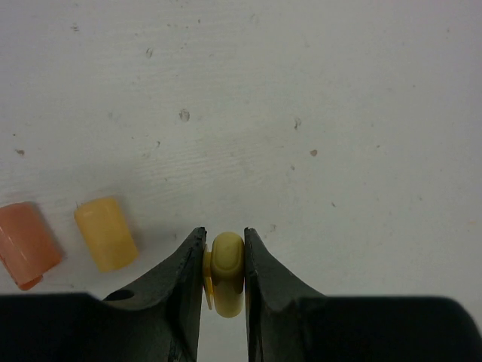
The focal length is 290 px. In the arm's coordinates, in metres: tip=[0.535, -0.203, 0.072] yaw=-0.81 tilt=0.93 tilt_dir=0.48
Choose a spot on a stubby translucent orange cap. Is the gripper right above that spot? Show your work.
Stubby translucent orange cap: at (28, 253)
Where the gripper would land: (202, 221)
Gap right in the image ≈ -0.096 m
Gap up in the image ≈ -0.012 m
Image right, in the arm's axes = (cos(yaw), sin(yaw)) = (cos(-0.81), sin(-0.81)) = (0.689, -0.724)
Image up, in the arm's axes = (-sin(yaw), cos(yaw)) = (0.724, 0.689)
Move = gap right × image right + gap up × image up = -0.096 × (0.689, -0.724) + (-0.012) × (0.724, 0.689) = (-0.075, 0.061) m
Target = tip + move = (0.535, -0.203) + (-0.075, 0.061) = (0.460, -0.142) m
Distance to move = √((-0.075)² + 0.061²) = 0.097 m
Lined up (within 0.02 m)? 0.097 ≥ 0.02, so no
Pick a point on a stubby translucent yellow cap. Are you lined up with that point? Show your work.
Stubby translucent yellow cap: at (99, 218)
Where the gripper would land: (202, 221)
Gap right in the image ≈ -0.063 m
Gap up in the image ≈ 0.005 m
Image right, in the arm's axes = (cos(yaw), sin(yaw)) = (cos(-0.81), sin(-0.81)) = (0.689, -0.724)
Image up, in the arm's axes = (-sin(yaw), cos(yaw)) = (0.724, 0.689)
Move = gap right × image right + gap up × image up = -0.063 × (0.689, -0.724) + 0.005 × (0.724, 0.689) = (-0.040, 0.049) m
Target = tip + move = (0.535, -0.203) + (-0.040, 0.049) = (0.495, -0.154) m
Distance to move = √((-0.040)² + 0.049²) = 0.063 m
Lined up (within 0.02 m)? 0.063 ≥ 0.02, so no
